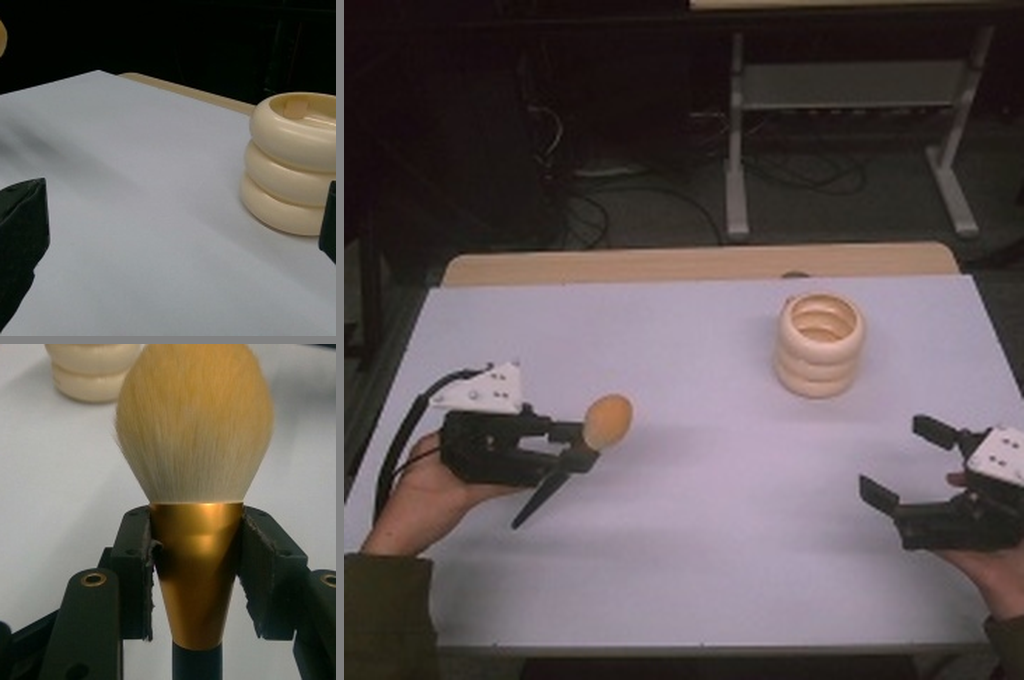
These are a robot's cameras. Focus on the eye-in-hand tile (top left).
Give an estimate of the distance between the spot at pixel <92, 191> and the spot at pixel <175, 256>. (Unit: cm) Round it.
12cm.
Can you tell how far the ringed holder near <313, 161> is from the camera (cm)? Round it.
22cm.
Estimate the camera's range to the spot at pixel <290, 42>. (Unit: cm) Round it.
170cm.
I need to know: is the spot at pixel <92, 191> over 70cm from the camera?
No.
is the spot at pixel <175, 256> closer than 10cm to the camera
No.
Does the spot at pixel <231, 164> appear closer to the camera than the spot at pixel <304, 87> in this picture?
Yes.
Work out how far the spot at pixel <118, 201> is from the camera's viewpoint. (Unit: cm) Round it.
30cm.
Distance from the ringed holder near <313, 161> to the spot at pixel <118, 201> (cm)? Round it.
18cm.
